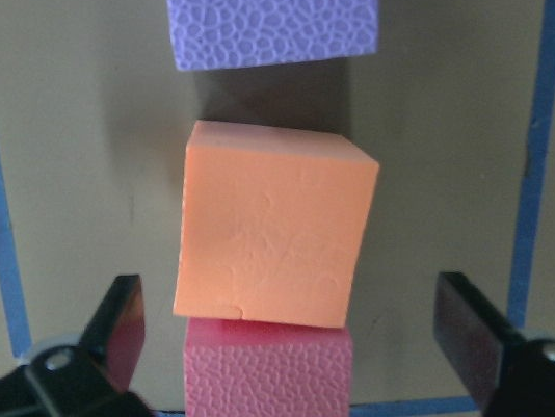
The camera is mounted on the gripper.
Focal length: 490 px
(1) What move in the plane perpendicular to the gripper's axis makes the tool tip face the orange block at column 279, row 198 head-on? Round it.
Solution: 0 cm left, 3 cm up
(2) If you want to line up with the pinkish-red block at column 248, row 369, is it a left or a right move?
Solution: left
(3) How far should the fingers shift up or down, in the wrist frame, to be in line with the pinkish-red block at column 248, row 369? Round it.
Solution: 4 cm down
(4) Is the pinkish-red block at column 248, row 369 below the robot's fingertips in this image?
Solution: yes
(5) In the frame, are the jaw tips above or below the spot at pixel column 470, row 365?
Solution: above
